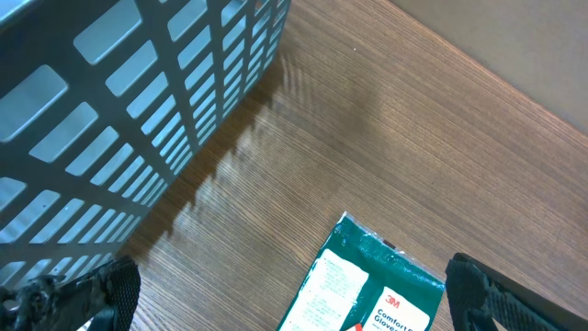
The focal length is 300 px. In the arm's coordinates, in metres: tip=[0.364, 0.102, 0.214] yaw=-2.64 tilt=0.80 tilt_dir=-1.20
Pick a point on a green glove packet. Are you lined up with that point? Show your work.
Green glove packet: pixel (368, 291)
Going straight down, the gripper lands at: (265, 269)
Gap right in the image: about 0.104 m
Gap up in the image: about -0.020 m
Image right, in the arm's axes = (cos(yaw), sin(yaw)) = (cos(-2.64), sin(-2.64)) = (-0.877, -0.481)
Image up, in the arm's axes = (-sin(yaw), cos(yaw)) = (0.481, -0.877)
Move = gap right * image right + gap up * image up = 0.104 * (-0.877, -0.481) + (-0.020) * (0.481, -0.877) = (-0.101, -0.032) m
Goal = tip + move = (0.364, 0.102) + (-0.101, -0.032) = (0.263, 0.070) m
Length of the move = sqrt((-0.101)^2 + (-0.032)^2) = 0.106 m
Lined up (within 0.02 m)? 0.106 >= 0.02, so no
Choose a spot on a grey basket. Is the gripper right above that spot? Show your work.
Grey basket: pixel (131, 73)
Going straight down, the gripper lands at: (265, 269)
Gap right in the image: about -0.069 m
Gap up in the image: about 0.081 m
Image right, in the arm's axes = (cos(yaw), sin(yaw)) = (cos(-2.64), sin(-2.64)) = (-0.877, -0.481)
Image up, in the arm's axes = (-sin(yaw), cos(yaw)) = (0.481, -0.877)
Move = gap right * image right + gap up * image up = -0.069 * (-0.877, -0.481) + 0.081 * (0.481, -0.877) = (0.099, -0.038) m
Goal = tip + move = (0.364, 0.102) + (0.099, -0.038) = (0.463, 0.064) m
Length of the move = sqrt(0.099^2 + (-0.038)^2) = 0.106 m
Lined up (within 0.02 m)? 0.106 >= 0.02, so no
